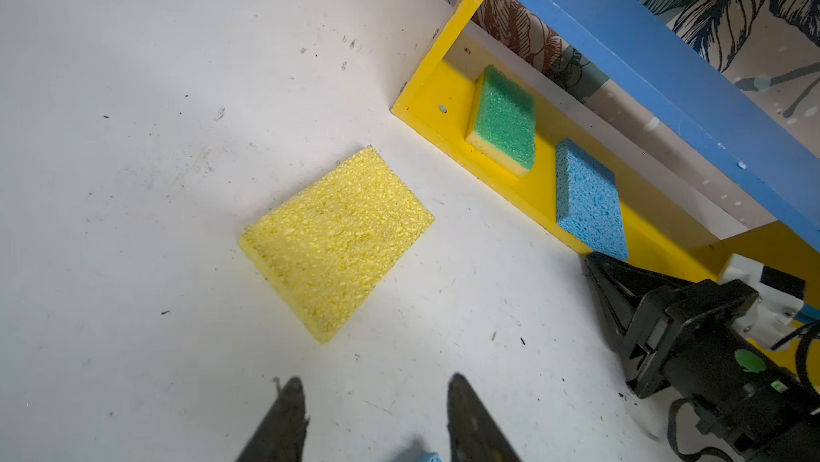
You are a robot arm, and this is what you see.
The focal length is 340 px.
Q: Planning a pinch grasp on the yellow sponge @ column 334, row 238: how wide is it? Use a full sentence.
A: A gripper closing on the yellow sponge @ column 334, row 238 needs an opening of about 7.2 cm.
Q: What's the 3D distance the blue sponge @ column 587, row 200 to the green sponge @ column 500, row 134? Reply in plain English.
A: Straight-line distance, the blue sponge @ column 587, row 200 to the green sponge @ column 500, row 134: 12.1 cm.
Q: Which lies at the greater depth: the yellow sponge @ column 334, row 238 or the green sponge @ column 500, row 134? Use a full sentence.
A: Of the yellow sponge @ column 334, row 238 and the green sponge @ column 500, row 134, the one farther from the camera is the green sponge.
